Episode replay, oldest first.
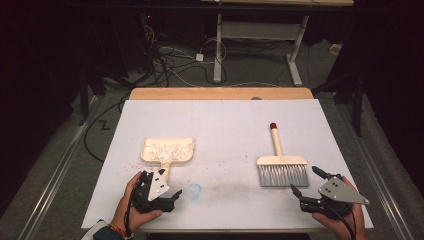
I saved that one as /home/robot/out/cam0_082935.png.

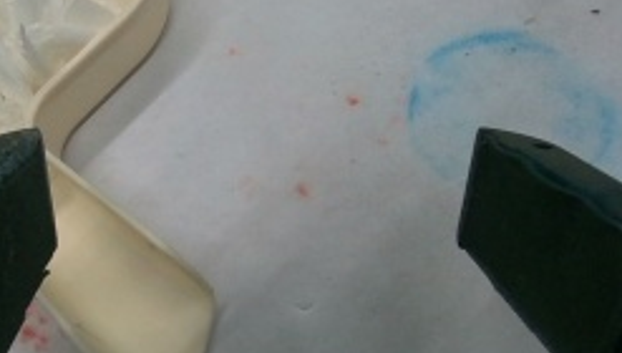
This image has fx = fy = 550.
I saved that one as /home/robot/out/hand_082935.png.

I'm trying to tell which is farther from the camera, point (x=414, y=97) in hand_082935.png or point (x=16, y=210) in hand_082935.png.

point (x=414, y=97) in hand_082935.png

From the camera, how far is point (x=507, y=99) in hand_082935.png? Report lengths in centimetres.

14 cm

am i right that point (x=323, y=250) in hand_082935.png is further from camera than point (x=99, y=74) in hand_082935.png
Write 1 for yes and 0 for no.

0

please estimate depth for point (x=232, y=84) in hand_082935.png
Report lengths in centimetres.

16 cm

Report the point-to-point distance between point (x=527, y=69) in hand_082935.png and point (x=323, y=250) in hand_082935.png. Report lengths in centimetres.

7 cm

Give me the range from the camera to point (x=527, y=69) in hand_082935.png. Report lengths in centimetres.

15 cm

